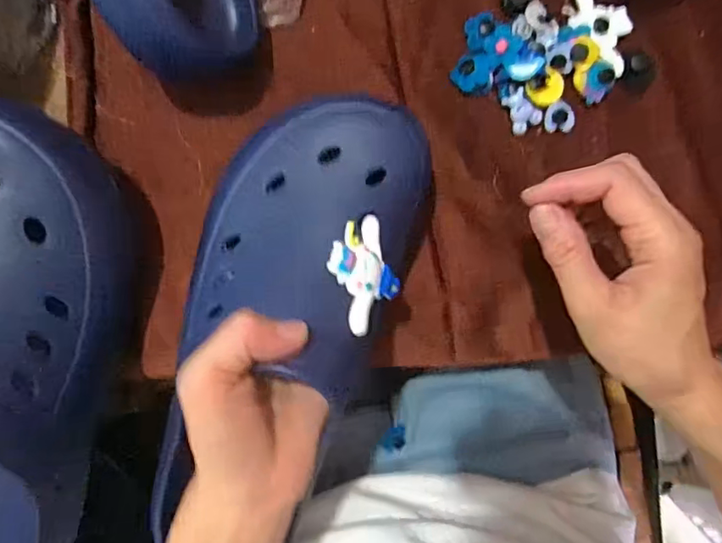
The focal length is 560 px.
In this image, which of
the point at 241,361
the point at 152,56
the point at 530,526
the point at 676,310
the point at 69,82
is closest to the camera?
the point at 241,361

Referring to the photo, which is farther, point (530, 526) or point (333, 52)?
point (530, 526)

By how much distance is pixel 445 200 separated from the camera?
361 mm

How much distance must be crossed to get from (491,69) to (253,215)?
18.7 cm

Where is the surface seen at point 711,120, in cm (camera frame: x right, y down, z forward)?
(23.8, -10.2, 37.8)

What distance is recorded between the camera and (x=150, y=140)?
357 mm

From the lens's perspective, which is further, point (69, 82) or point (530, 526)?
point (530, 526)

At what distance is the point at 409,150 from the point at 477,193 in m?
0.081

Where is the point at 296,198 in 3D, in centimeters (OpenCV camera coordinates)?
(-3.4, -3.8, 29.1)

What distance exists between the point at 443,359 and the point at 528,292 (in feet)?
0.234

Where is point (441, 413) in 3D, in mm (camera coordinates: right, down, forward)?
(64, 113, 444)

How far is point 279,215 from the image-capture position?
29.0 centimetres

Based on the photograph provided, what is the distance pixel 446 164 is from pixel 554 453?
247mm

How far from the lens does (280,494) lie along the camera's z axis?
262 millimetres

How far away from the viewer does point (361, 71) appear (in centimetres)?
36.5

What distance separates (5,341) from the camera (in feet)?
0.886

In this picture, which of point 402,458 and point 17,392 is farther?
point 402,458

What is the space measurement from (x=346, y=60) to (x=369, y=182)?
0.120 meters

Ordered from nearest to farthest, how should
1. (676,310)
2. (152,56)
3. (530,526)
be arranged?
(676,310), (152,56), (530,526)

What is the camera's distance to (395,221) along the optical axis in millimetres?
295

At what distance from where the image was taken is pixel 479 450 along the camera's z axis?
0.433m

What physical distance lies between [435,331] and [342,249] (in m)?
0.124

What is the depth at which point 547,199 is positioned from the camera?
274 millimetres
